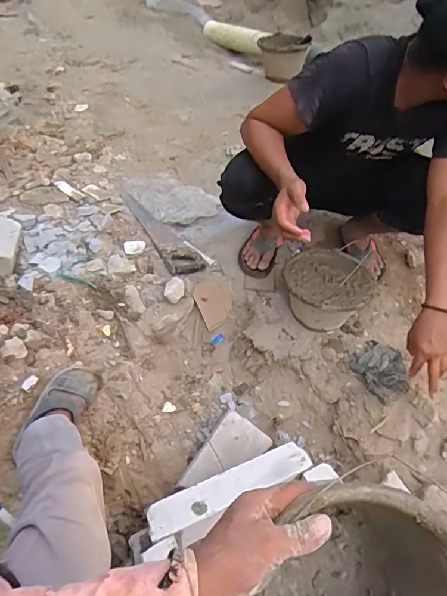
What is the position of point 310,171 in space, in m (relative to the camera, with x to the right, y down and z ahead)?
(0.242, -0.351, 1.225)

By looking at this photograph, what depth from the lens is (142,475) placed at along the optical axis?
1.16 meters

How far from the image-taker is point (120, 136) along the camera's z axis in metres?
1.95

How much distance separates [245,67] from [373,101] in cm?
159.8

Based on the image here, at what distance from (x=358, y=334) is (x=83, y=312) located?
81.0 centimetres

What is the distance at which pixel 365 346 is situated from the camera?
1.25m

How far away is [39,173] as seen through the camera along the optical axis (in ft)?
5.33

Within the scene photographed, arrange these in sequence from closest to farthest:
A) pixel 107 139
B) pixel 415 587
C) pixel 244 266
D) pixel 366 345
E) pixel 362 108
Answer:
pixel 415 587 → pixel 362 108 → pixel 366 345 → pixel 244 266 → pixel 107 139

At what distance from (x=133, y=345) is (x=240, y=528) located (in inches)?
37.84

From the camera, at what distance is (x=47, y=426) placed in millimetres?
873

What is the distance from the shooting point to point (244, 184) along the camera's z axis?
1116mm

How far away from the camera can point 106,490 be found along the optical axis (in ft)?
3.55

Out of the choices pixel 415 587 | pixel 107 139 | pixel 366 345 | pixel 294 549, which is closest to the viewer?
pixel 294 549

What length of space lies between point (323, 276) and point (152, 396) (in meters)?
0.60

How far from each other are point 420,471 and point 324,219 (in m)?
0.90

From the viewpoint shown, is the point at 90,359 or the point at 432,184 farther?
the point at 90,359

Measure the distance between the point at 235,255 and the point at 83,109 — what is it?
1.22 meters

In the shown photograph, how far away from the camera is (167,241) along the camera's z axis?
4.922ft

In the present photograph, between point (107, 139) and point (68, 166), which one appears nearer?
point (68, 166)

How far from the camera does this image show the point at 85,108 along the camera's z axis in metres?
2.13

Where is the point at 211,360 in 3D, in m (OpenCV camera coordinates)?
(-0.036, 0.197, 1.386)

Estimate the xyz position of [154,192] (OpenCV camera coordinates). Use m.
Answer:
(-0.255, -0.389, 1.622)

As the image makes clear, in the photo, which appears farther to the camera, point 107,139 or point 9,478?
point 107,139
